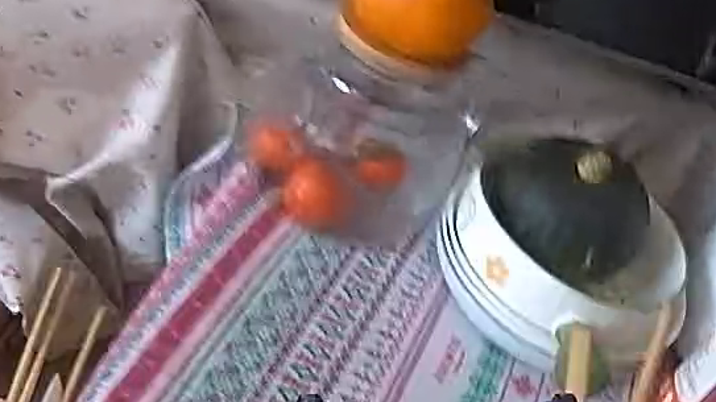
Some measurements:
(1) To set a sponge in the same half of the image as the dark squash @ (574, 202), should the robot put it in the right or left half?
A. right
B. left
Solution: A. right
(2) Which side border of the image, left or right, has more space between it and the dark squash?
A. right
B. left
Solution: B. left
